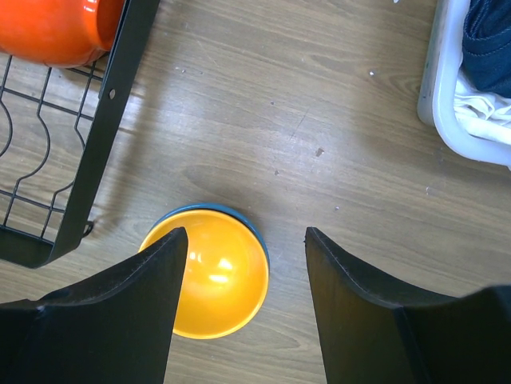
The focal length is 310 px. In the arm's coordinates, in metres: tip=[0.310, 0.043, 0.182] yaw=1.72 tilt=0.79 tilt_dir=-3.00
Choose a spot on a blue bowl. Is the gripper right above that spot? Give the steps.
Blue bowl: at (211, 206)
Spot straight below the gripper: (250, 200)
Offset right in the image: about -0.034 m
Offset up in the image: about -0.002 m
Image right, in the arm's axes = (cos(yaw), sin(yaw)) = (cos(1.72), sin(1.72)) = (-0.149, 0.989)
Image up, in the arm's axes = (-sin(yaw), cos(yaw)) = (-0.989, -0.149)
Move = offset right * image right + offset up * image up = -0.034 * (-0.149, 0.989) + (-0.002) * (-0.989, -0.149) = (0.007, -0.033) m
New position = tip + move = (0.310, 0.043) + (0.007, -0.033) = (0.317, 0.010) m
Length of the move = sqrt(0.007^2 + (-0.033)^2) = 0.034 m
Lined up (within 0.02 m)? 0.034 >= 0.02, so no
